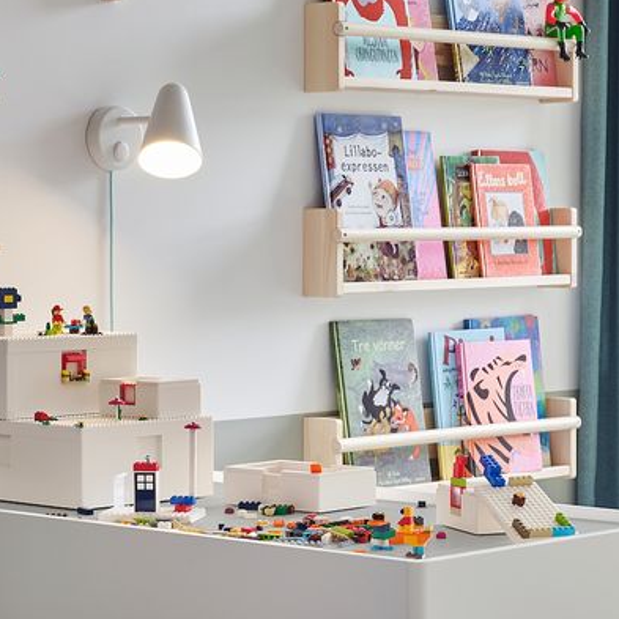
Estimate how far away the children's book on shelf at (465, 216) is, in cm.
404.3
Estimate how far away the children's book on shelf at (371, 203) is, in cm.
385.7
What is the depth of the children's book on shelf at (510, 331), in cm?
423.0
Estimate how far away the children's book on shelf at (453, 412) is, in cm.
405.5
